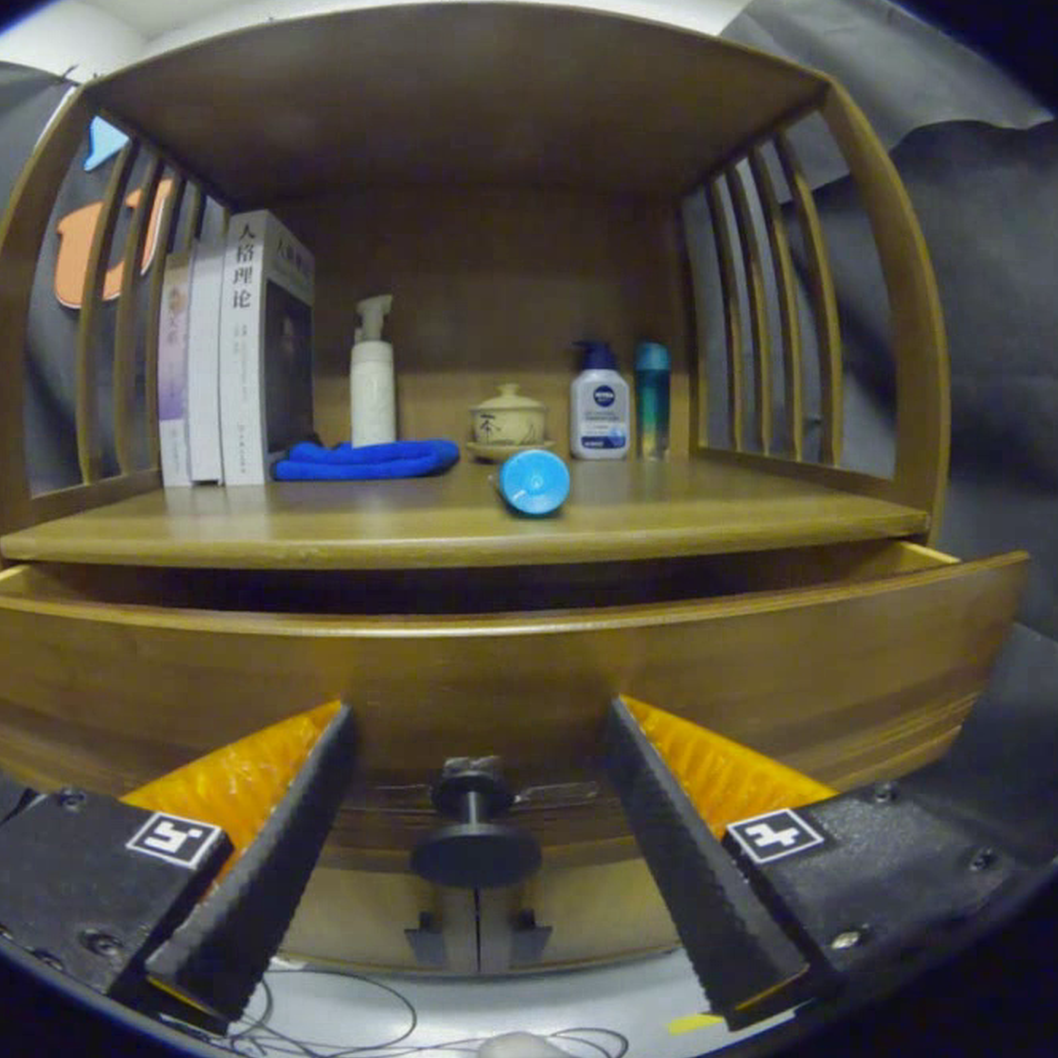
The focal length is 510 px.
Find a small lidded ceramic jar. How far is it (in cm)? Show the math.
Pixel: (508, 419)
Opposite edges: (469, 434), (546, 408)
Size in the image = √((546 − 469)² + (434 − 408)²) = 81 px
Physical size ≈ 7.7 cm
Distance = focal length × physical size / size in the image = 510 × 7.7 / 81 = 48.5 cm
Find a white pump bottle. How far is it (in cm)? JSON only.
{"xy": [373, 373], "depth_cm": 47.5}
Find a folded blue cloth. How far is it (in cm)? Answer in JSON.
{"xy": [366, 460], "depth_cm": 40.5}
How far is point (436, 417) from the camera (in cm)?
53.5
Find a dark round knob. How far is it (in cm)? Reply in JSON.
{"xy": [474, 839], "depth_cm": 10.0}
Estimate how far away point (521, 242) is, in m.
0.495
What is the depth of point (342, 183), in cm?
43.7
